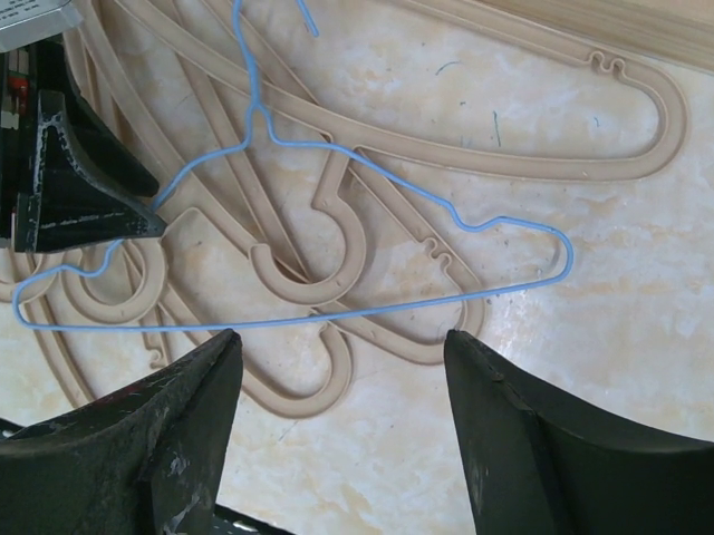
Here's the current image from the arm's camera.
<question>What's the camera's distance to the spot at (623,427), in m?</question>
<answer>roughly 0.075 meters</answer>
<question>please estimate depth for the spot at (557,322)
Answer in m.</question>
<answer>roughly 0.334 meters</answer>
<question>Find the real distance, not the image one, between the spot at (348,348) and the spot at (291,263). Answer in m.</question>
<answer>roughly 0.074 meters</answer>
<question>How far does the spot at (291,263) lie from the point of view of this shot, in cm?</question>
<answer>roughly 35.3 centimeters</answer>
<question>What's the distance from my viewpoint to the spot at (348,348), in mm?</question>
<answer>roughly 352 millimeters</answer>
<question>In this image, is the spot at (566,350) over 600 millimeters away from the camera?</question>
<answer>nope</answer>
